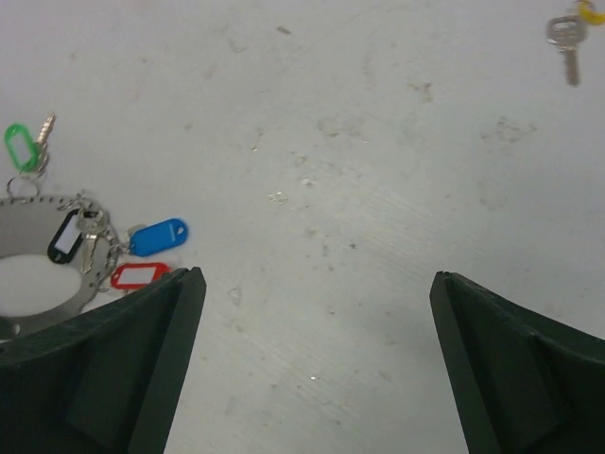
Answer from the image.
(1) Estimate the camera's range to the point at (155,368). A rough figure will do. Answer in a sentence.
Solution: The point at (155,368) sits about 4 inches away.
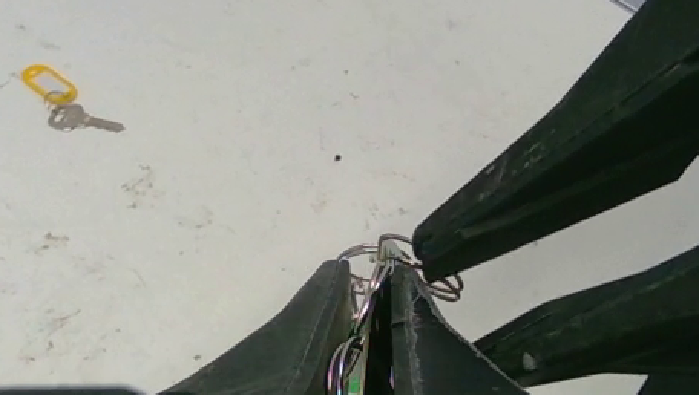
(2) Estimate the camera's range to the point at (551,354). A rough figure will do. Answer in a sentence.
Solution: The point at (551,354) sits about 4 inches away.
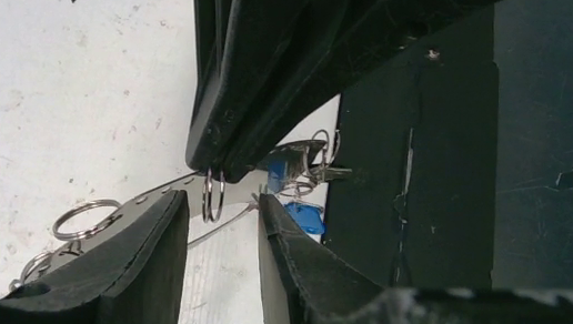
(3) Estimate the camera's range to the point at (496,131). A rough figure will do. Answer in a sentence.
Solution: The point at (496,131) sits about 17 inches away.
